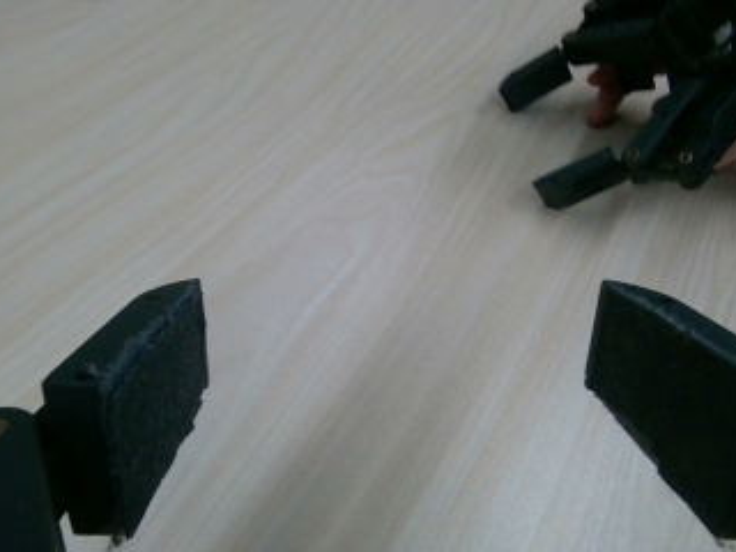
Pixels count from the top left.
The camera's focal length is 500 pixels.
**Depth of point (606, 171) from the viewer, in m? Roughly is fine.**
0.25 meters.

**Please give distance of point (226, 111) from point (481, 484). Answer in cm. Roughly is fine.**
24 centimeters.

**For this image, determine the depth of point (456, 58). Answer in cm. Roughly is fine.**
35 centimeters.

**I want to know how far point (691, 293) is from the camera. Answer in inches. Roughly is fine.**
10 inches.

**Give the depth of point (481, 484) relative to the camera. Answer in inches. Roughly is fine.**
8 inches.

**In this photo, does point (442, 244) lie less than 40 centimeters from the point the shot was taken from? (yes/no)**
Yes.

